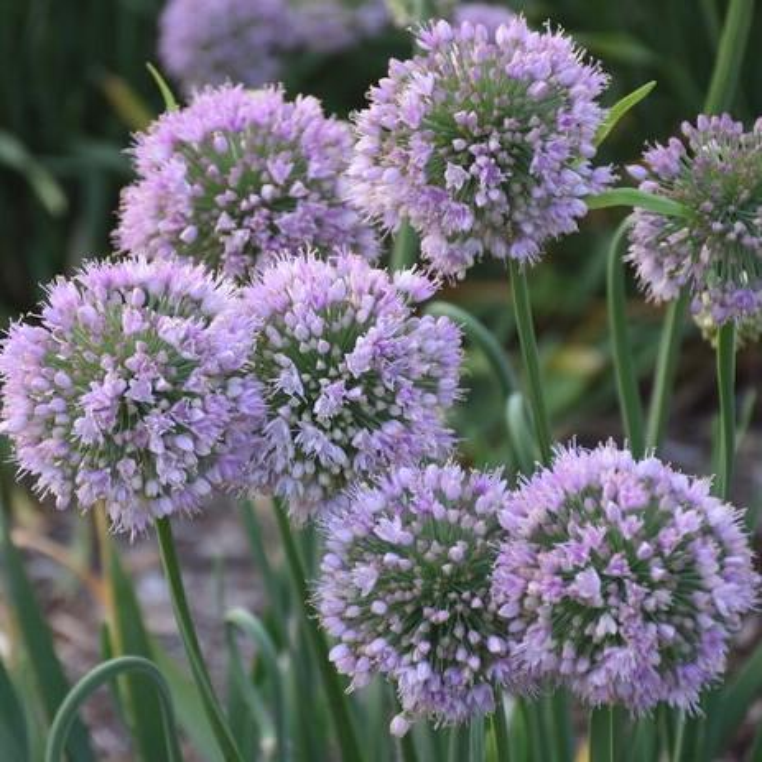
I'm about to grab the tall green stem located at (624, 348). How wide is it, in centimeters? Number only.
0.4
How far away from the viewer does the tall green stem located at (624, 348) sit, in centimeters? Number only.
56.3
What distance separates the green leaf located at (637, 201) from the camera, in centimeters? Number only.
48.2
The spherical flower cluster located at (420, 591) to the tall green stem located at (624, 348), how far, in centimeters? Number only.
12.4
